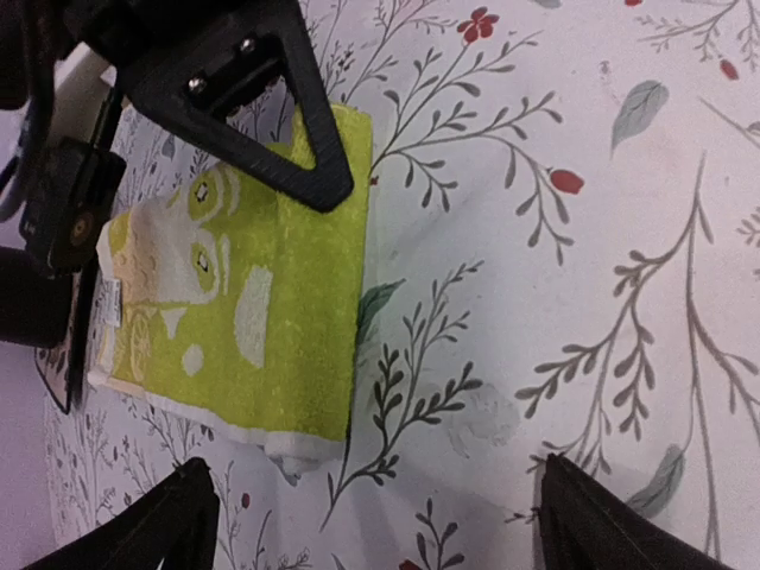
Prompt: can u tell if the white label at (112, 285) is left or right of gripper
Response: Left.

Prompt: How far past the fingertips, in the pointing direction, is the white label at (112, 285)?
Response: 14.5 cm.

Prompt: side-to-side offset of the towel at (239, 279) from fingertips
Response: Left 5.5 cm.

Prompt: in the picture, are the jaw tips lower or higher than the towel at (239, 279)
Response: Lower.

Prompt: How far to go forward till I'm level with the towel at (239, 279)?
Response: 7.7 cm.

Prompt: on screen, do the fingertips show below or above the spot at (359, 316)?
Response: Below.

